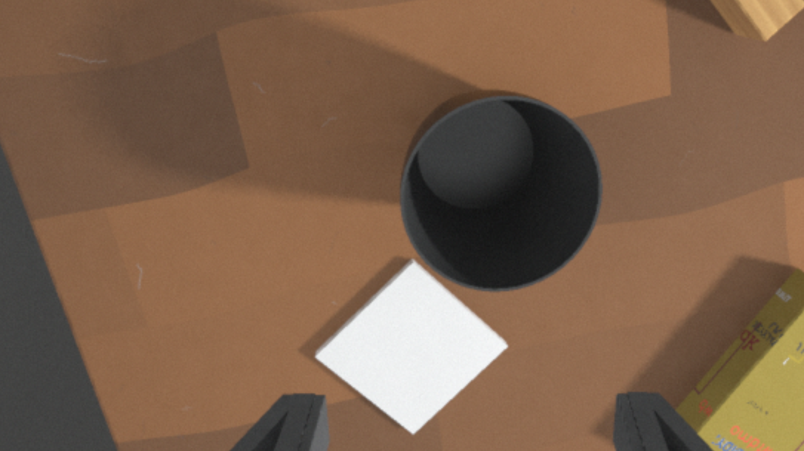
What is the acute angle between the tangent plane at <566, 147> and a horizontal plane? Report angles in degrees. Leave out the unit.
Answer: 81
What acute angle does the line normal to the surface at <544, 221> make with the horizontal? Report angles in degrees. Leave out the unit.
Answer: 10
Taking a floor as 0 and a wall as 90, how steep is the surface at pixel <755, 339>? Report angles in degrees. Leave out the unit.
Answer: 90
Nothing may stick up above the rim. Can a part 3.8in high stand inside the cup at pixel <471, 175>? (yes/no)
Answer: no
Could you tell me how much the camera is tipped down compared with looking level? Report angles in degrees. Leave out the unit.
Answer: 70
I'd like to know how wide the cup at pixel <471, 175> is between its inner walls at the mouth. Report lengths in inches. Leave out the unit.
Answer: 2.5
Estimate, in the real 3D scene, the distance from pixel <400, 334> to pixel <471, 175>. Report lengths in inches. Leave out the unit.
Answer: 2.8
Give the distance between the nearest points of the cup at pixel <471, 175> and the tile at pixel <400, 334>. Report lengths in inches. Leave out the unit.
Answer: 1.0
